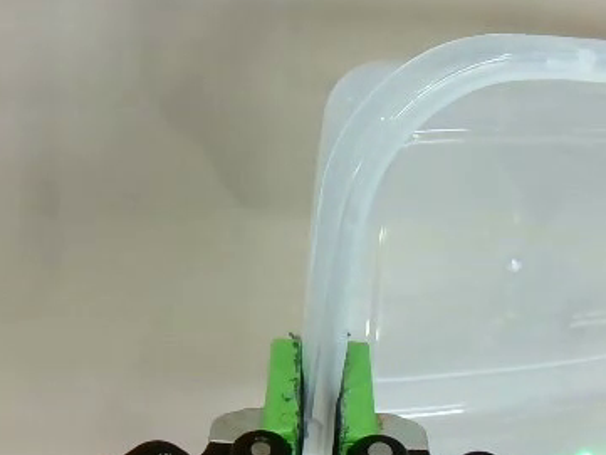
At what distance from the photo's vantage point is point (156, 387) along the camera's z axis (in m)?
0.351

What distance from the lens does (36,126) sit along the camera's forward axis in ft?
0.919

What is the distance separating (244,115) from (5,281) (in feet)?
0.519

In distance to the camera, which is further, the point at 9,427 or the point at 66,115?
the point at 9,427

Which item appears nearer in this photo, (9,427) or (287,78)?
(287,78)

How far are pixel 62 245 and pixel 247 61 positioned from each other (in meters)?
0.136

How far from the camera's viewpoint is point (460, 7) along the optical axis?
0.304 metres

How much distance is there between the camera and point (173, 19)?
27.7 centimetres

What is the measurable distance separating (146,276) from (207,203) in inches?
2.07

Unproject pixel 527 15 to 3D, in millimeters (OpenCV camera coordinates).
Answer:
(127, -119, 314)

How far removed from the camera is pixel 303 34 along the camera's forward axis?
0.293 metres

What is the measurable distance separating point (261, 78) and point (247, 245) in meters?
0.091

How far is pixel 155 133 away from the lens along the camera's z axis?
29.5 centimetres

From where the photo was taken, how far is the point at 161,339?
339 millimetres

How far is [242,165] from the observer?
311 millimetres

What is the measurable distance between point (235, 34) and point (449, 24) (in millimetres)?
113

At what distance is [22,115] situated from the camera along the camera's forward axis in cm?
27.7

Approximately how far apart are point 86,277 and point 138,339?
0.049 metres

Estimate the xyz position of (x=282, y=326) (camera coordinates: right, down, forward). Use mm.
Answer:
(-12, 58, 354)

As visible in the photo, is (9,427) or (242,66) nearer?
(242,66)

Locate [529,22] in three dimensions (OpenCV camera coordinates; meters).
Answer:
(0.128, -0.116, 0.315)
